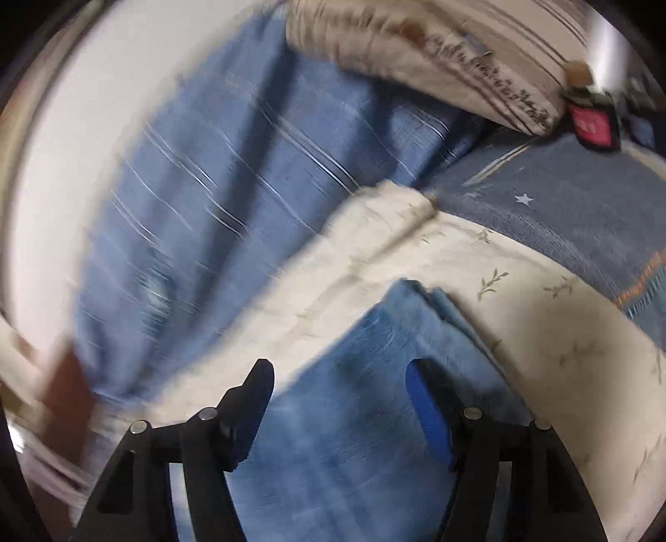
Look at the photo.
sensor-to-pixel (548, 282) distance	0.113 metres
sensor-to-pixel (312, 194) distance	0.321 metres
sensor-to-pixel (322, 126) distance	0.301 metres
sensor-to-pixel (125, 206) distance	0.364 metres
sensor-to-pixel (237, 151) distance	0.304 metres
